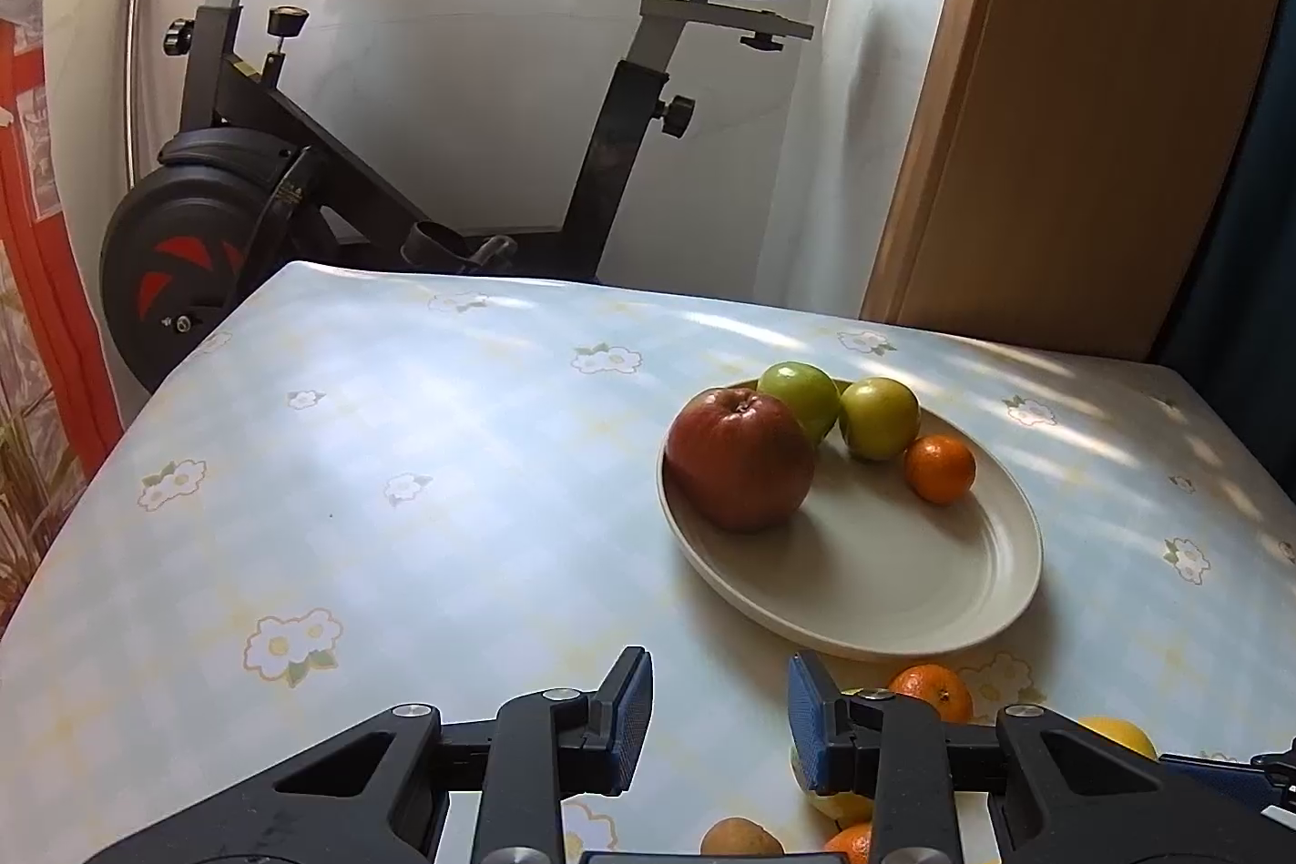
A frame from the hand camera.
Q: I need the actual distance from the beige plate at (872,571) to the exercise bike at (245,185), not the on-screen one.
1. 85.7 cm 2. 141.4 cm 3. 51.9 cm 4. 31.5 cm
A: 1
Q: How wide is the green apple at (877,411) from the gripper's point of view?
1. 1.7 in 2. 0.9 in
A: 1
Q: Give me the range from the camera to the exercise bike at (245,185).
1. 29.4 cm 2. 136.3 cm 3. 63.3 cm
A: 3
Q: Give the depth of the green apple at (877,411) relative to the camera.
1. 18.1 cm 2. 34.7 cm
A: 2
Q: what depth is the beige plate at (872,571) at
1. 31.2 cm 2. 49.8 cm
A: 1
